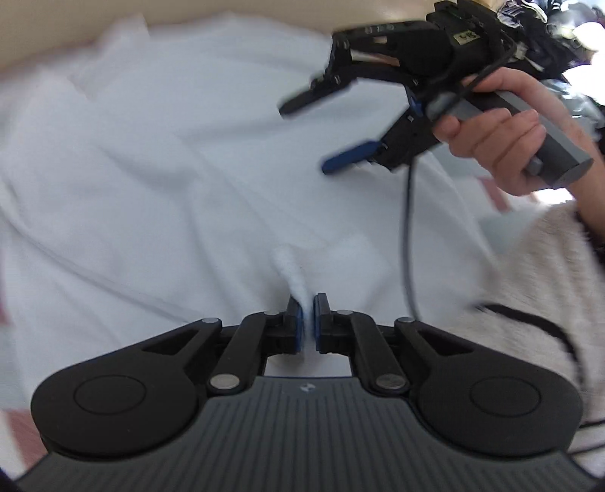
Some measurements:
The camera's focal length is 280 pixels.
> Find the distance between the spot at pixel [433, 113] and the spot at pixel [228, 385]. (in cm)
approximately 20.5 cm
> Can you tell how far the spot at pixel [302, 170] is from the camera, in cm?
approximately 25.4 cm
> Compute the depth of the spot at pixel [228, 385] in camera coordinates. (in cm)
approximately 6.1 cm
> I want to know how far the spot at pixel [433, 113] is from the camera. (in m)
approximately 0.173 m
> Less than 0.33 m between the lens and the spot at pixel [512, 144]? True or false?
true
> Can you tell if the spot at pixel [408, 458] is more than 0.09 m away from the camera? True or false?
false
